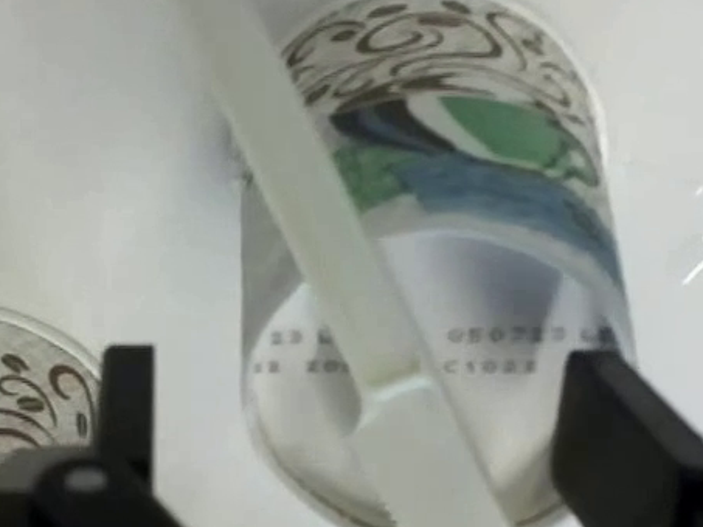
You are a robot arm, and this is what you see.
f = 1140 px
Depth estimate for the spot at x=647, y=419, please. 147 mm.
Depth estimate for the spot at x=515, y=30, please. 259 mm.
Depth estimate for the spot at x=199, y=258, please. 299 mm.
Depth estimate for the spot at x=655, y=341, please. 309 mm.
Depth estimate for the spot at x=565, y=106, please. 236 mm.
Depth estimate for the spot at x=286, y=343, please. 181 mm.
